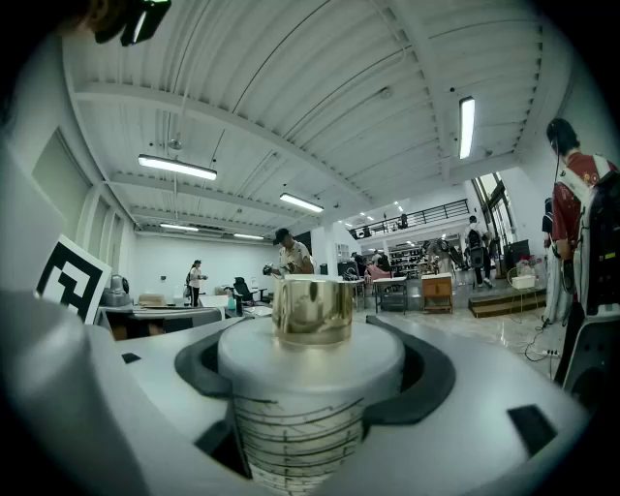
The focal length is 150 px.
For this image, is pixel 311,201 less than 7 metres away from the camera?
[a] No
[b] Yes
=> [b]
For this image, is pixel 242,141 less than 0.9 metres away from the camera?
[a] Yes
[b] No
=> [b]
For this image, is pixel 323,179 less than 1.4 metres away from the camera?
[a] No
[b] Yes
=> [a]
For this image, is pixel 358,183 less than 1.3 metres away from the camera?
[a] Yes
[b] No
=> [b]
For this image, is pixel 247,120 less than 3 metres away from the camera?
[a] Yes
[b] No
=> [a]
